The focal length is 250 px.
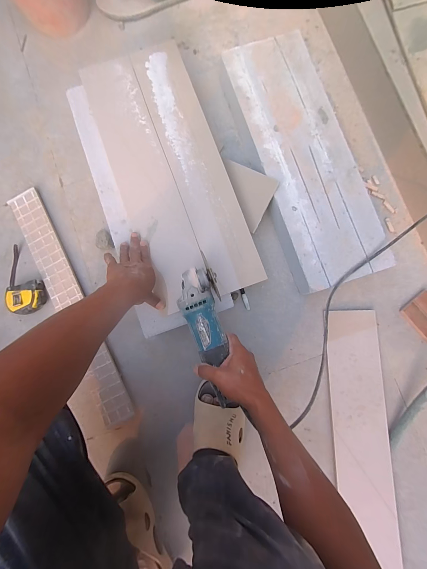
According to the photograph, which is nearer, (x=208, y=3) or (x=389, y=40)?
(x=389, y=40)

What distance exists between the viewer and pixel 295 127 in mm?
553

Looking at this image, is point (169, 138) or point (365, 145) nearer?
point (169, 138)

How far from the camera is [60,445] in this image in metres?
0.363

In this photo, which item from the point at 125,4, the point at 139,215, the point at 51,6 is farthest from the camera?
the point at 125,4

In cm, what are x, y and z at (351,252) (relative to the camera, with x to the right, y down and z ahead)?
(29.1, -6.7, 52.2)

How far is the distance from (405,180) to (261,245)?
373mm

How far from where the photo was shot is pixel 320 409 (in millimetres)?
559

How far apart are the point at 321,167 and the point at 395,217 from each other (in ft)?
0.765

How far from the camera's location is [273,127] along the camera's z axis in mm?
552

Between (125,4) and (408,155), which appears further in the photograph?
(125,4)

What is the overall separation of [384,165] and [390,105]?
12.4cm

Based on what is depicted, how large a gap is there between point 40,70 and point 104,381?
0.826m

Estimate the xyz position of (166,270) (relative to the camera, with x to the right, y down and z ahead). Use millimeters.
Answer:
(-98, -30, 520)

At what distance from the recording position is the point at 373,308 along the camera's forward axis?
1.898ft

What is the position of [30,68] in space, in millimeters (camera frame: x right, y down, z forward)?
(-489, -579, 664)

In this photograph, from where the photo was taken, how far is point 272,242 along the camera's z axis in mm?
598

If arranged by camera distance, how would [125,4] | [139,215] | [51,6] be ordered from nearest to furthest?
[139,215] → [51,6] → [125,4]

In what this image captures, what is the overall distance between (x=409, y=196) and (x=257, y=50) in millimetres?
496

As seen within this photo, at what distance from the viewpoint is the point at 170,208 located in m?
0.534

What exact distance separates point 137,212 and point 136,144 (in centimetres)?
15.3

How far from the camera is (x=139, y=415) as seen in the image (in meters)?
0.563

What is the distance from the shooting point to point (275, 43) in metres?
0.577
